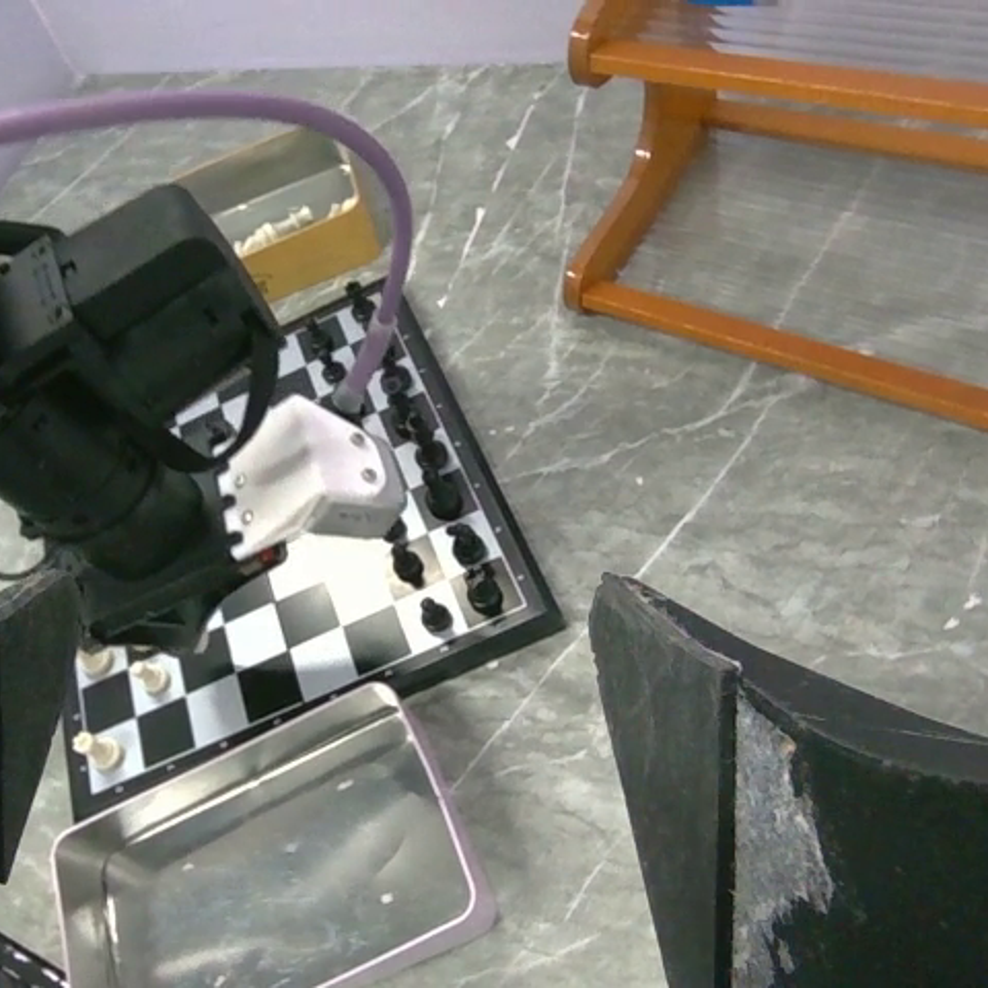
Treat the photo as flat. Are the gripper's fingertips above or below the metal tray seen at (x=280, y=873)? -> above
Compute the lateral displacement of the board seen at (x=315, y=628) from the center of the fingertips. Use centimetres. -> 2.3 to the left
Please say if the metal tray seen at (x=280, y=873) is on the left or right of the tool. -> left
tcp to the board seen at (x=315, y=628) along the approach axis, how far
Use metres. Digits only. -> 0.177
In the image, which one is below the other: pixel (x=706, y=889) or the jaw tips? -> pixel (x=706, y=889)
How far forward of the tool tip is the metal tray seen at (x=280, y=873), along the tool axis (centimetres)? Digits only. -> 5.8
